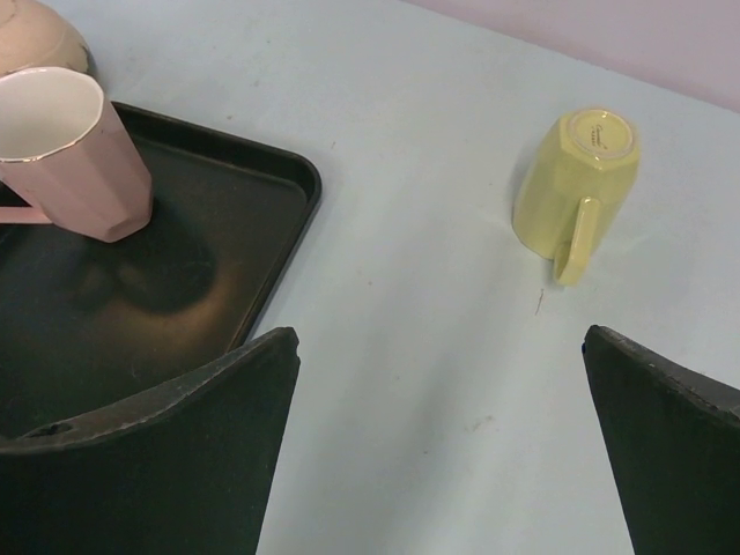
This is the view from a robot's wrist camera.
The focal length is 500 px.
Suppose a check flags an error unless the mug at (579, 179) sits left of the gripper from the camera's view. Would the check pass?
No
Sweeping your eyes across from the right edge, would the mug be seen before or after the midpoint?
Before
